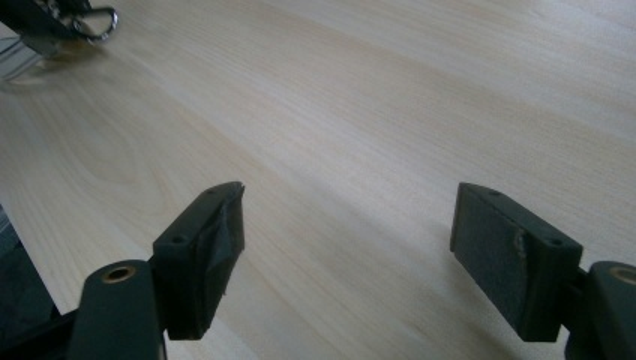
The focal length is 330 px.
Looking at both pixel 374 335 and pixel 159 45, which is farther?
pixel 159 45

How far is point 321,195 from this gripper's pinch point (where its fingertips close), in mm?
30

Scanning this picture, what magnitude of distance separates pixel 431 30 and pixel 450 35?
1.0 centimetres

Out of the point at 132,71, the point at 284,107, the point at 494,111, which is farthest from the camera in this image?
the point at 132,71

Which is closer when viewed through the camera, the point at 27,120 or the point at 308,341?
the point at 308,341

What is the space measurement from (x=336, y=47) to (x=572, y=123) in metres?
0.113

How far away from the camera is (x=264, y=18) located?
0.657 ft

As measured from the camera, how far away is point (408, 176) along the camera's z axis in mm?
135

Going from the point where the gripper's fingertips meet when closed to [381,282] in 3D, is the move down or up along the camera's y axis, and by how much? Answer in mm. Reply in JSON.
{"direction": "down", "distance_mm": 32}

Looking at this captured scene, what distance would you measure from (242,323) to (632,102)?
0.173 metres

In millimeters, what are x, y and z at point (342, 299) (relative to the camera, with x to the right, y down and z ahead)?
(10, 45, 123)

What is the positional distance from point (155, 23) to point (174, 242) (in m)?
0.224

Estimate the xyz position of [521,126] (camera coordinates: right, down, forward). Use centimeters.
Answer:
(8.3, -2.1, 13.1)

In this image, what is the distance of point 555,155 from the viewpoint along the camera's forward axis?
0.123m

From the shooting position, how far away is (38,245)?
174 mm

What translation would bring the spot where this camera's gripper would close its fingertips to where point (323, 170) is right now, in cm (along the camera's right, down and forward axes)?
(-0.6, -1.1, 3.5)

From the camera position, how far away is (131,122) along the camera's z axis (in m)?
0.194

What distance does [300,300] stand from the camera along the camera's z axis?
0.126 metres

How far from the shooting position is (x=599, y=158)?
11.9 centimetres

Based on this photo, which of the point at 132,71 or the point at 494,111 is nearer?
the point at 494,111

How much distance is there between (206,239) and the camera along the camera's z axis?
0.073 m

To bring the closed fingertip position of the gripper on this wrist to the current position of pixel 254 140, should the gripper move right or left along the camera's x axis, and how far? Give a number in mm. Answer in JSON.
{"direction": "left", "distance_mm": 41}

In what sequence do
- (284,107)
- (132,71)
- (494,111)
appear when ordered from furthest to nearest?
(132,71) → (284,107) → (494,111)

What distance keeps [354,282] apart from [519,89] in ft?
0.351

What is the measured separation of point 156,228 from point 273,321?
0.075 meters

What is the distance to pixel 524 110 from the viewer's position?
0.134m

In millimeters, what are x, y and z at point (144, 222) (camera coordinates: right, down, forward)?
(-86, 21, 161)
